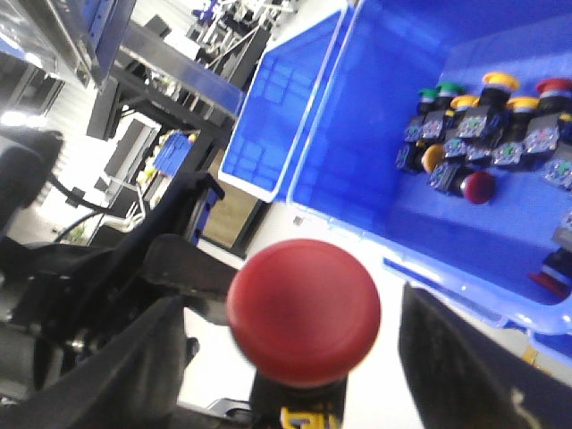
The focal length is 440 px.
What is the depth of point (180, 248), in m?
0.188
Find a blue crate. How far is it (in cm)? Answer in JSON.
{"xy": [287, 91], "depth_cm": 106.6}
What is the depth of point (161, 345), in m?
0.097
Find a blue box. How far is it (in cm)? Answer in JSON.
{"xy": [467, 252], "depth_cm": 49.7}
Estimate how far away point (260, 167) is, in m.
1.076
